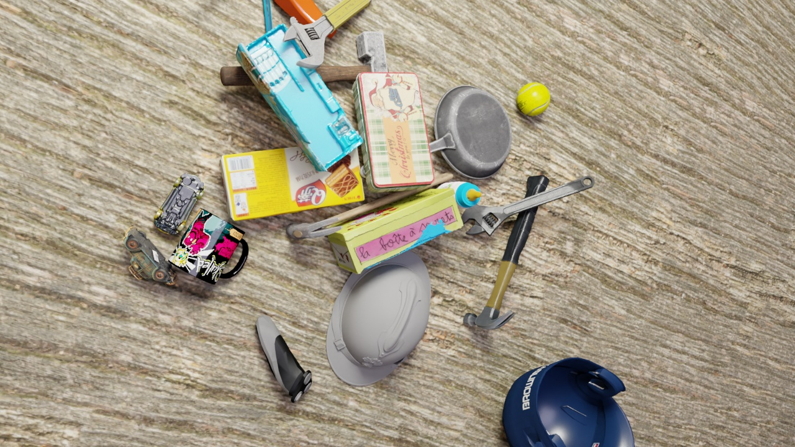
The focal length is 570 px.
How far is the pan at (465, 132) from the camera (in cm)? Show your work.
Edges: (470, 86), (470, 178)
True size ≈ 17.3 cm
Size in the image = 178 - 86 = 92 px
Depth = focal length * true size / size in the image = 570 * 17.3 / 92 = 107.2 cm
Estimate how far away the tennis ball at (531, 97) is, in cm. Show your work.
Edges: (516, 98), (550, 98)
True size ≈ 7.0 cm
Size in the image = 550 - 516 = 34 px
Depth = focal length * true size / size in the image = 570 * 7.0 / 34 = 117.4 cm
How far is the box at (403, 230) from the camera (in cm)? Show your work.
Edges: (334, 256), (457, 203)
True size ≈ 23.9 cm
Size in the image = sqrt((457 - 334)^2 + (256 - 203)^2) = 134 px
Depth = focal length * true size / size in the image = 570 * 23.9 / 134 = 101.7 cm
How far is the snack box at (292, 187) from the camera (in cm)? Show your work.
Edges: (224, 187), (360, 169)
True size ≈ 23.5 cm
Size in the image = sqrt((360 - 224)^2 + (187 - 169)^2) = 137 px
Depth = focal length * true size / size in the image = 570 * 23.5 / 137 = 97.8 cm
